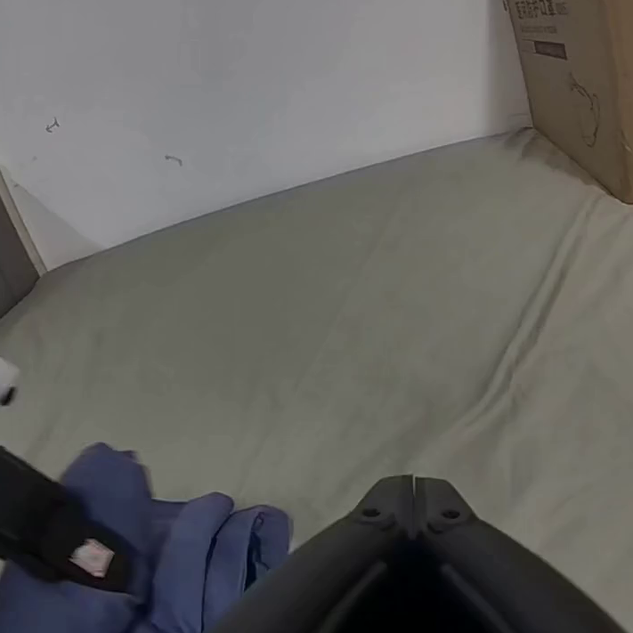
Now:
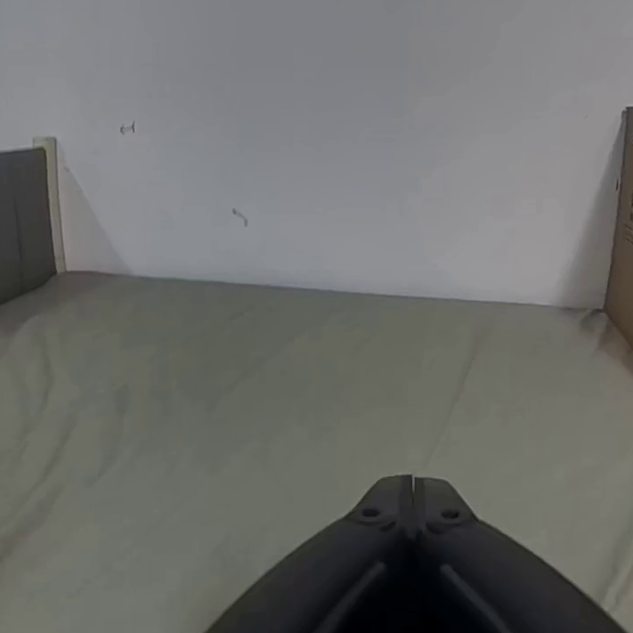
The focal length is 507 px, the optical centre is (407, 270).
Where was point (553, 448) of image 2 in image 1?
[468, 246]
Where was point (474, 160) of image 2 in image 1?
[359, 29]
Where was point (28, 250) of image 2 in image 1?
[6, 266]
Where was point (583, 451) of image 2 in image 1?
[497, 241]
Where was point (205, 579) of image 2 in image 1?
[162, 436]
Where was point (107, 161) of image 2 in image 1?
[45, 161]
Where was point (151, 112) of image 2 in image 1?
[66, 102]
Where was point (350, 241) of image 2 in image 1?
[275, 143]
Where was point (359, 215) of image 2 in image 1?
[274, 116]
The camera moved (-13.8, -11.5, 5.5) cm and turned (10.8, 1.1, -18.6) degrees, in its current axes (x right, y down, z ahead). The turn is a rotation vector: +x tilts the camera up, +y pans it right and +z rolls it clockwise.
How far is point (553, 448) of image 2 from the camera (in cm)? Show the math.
In image 1: (468, 246)
Lens distortion: too large to triangulate
Estimated depth ≈ 63.0 cm
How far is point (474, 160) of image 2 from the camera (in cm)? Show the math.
In image 1: (359, 29)
Lens distortion: too large to triangulate
Estimated depth ≈ 116.8 cm
